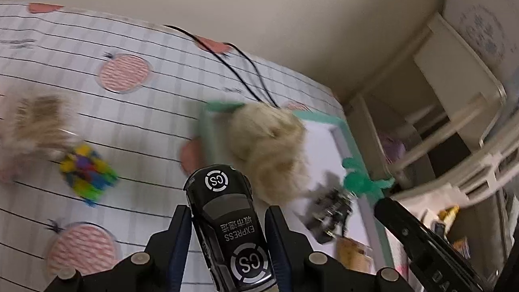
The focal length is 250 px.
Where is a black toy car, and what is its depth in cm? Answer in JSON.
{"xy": [233, 235], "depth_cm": 10.4}
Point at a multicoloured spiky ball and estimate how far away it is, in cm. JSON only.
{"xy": [88, 173], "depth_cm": 16.3}
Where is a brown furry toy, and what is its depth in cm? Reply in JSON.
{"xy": [30, 122], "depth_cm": 16.1}
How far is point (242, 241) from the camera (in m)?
0.103
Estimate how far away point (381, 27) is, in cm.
36.5
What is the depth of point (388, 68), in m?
0.423
